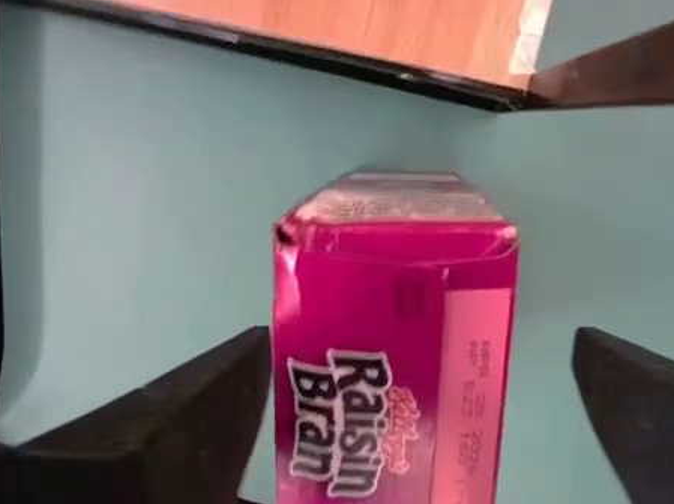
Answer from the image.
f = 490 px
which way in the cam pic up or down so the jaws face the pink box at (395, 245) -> Up.
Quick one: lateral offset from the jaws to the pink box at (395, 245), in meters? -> Left: 0.008 metres.
